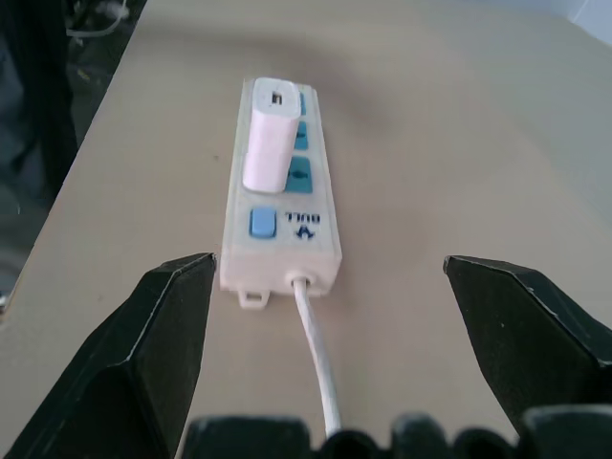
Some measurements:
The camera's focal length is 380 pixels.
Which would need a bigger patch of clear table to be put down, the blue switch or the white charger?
The white charger
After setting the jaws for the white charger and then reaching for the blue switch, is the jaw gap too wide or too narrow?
Too wide
